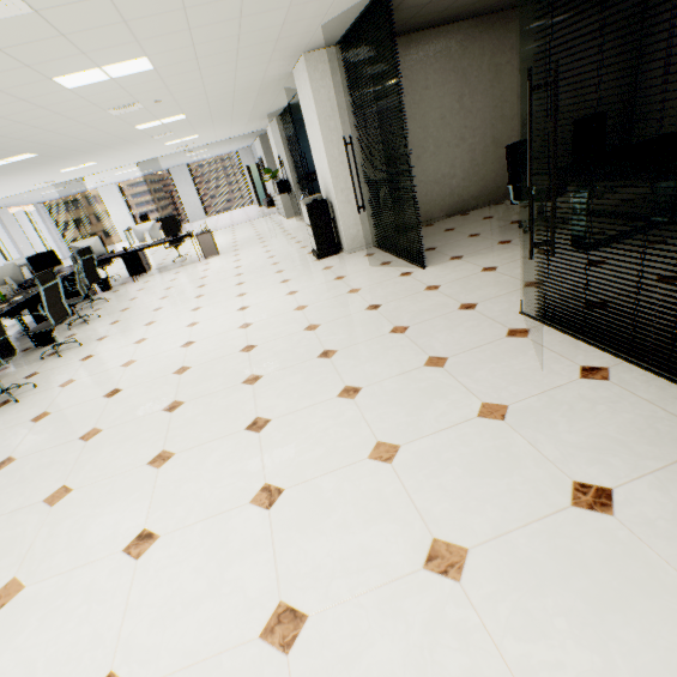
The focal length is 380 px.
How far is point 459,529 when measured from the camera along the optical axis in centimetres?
179

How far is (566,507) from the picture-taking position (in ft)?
5.81

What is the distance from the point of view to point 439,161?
7.23 m

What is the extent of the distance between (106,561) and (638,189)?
814 cm

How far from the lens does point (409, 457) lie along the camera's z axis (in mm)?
2266

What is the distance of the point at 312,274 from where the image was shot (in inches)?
249

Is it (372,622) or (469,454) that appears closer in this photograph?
(372,622)

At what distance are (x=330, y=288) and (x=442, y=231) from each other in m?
2.61

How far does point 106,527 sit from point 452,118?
305 inches

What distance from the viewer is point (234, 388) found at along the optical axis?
3.50 metres

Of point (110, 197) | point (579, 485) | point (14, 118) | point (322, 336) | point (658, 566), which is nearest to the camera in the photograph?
point (658, 566)

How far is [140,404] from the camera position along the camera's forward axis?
366cm

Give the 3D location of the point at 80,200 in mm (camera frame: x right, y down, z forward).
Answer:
(-51660, -27491, 76639)

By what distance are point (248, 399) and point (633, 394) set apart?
271cm

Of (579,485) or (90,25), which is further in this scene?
(90,25)

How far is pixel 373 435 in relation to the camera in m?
2.51

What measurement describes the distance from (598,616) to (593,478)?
2.18 feet

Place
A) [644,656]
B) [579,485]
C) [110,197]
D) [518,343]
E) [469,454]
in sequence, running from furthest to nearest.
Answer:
1. [110,197]
2. [518,343]
3. [469,454]
4. [579,485]
5. [644,656]

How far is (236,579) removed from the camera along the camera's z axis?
1.81 meters

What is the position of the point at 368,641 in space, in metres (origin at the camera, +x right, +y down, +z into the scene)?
(0.12, 1.18, 1.46)

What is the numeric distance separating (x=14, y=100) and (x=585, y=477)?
6.31 meters

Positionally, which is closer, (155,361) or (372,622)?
(372,622)

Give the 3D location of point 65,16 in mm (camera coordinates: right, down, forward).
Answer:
(-2017, -2373, 2862)
